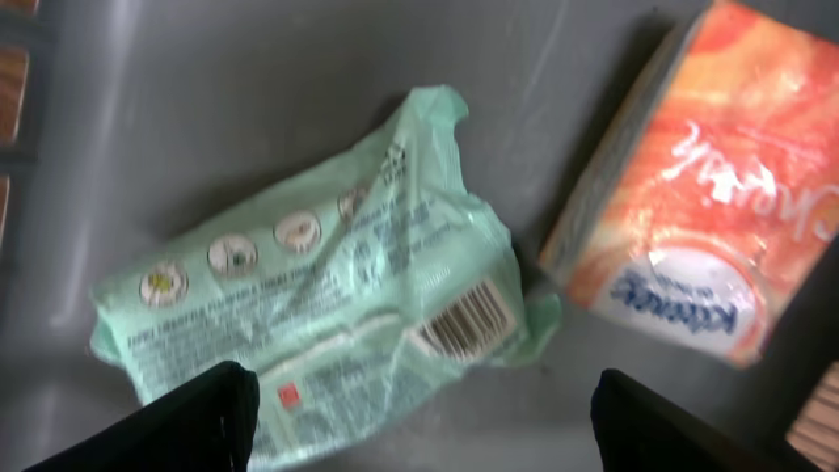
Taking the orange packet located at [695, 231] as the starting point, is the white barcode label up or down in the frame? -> down
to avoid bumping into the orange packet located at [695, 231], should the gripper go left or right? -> left
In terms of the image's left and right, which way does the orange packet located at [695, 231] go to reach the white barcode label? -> left
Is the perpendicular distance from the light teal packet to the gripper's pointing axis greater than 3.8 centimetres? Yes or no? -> no
